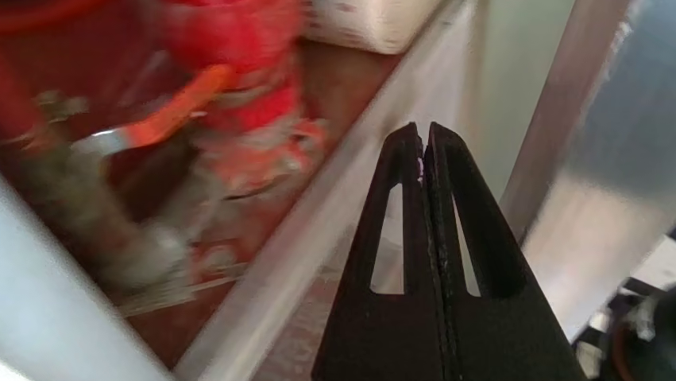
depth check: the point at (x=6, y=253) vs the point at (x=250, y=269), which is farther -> the point at (x=250, y=269)
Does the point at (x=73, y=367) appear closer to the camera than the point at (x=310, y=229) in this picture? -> yes
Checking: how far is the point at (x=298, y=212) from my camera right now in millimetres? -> 453 millimetres
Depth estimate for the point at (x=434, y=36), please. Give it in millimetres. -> 619 millimetres
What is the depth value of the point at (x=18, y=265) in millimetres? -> 201 millimetres
